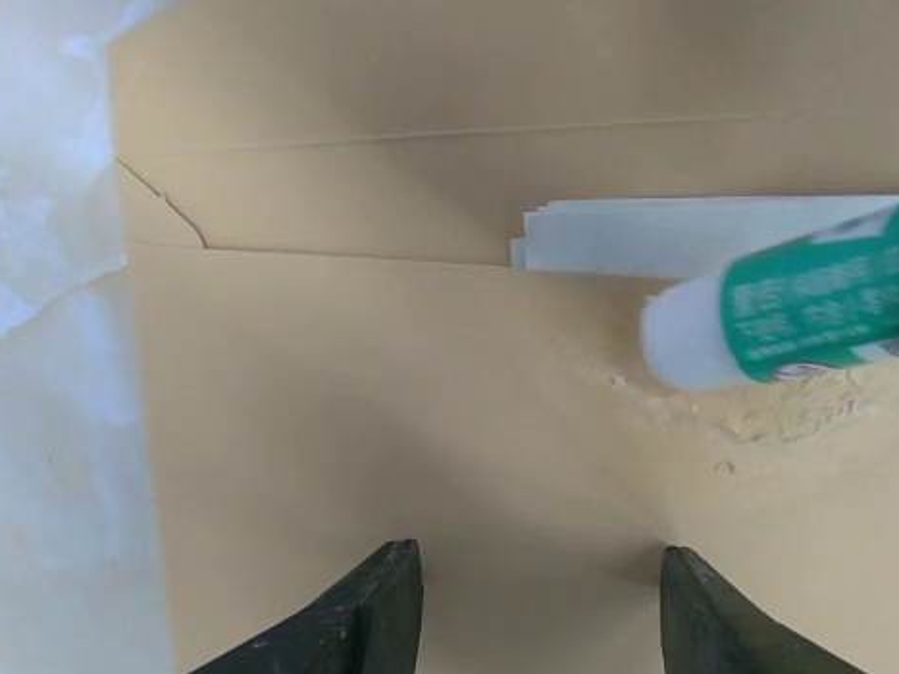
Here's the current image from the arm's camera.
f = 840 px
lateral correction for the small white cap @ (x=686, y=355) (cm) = 2 right
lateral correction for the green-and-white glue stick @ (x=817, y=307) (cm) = 4 right
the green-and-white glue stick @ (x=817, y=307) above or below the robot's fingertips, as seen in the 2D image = above
